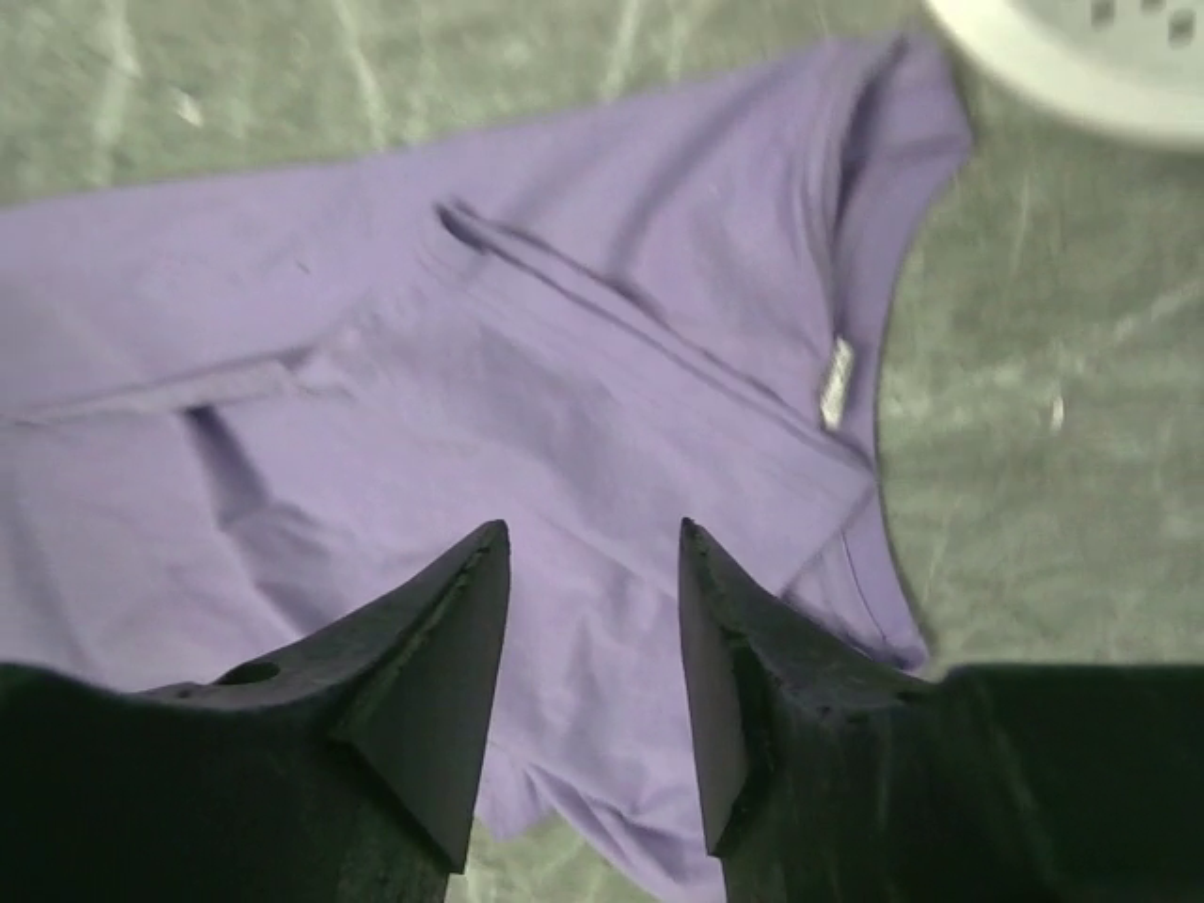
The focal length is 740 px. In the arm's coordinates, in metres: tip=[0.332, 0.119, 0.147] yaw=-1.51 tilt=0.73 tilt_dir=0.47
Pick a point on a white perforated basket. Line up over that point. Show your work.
White perforated basket: at (1114, 66)
Where the gripper would land: (730, 423)
Offset right in the image ≈ 0.092 m
Offset up in the image ≈ 0.092 m
Image right, in the arm's axes = (cos(yaw), sin(yaw)) = (cos(-1.51), sin(-1.51)) = (0.061, -0.998)
Image up, in the arm's axes = (-sin(yaw), cos(yaw)) = (0.998, 0.061)
Move = offset right · image right + offset up · image up = 0.092 · (0.061, -0.998) + 0.092 · (0.998, 0.061) = (0.097, -0.086) m
Target = tip + move = (0.332, 0.119) + (0.097, -0.086) = (0.429, 0.033) m
Length of the move = √(0.097² + (-0.086)²) = 0.130 m
Lined up to begin with (within 0.02 m)? 0.130 ≥ 0.02, so no
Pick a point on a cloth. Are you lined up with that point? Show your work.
Cloth: at (570, 328)
Where the gripper would land: (730, 423)
Offset right in the image ≈ -0.063 m
Offset up in the image ≈ 0.034 m
Image right, in the arm's axes = (cos(yaw), sin(yaw)) = (cos(-1.51), sin(-1.51)) = (0.061, -0.998)
Image up, in the arm's axes = (-sin(yaw), cos(yaw)) = (0.998, 0.061)
Move = offset right · image right + offset up · image up = -0.063 · (0.061, -0.998) + 0.034 · (0.998, 0.061) = (0.030, 0.065) m
Target = tip + move = (0.332, 0.119) + (0.030, 0.065) = (0.362, 0.184) m
Length of the move = √(0.030² + 0.065²) = 0.072 m
Lined up (within 0.02 m)? 0.072 ≥ 0.02, so no
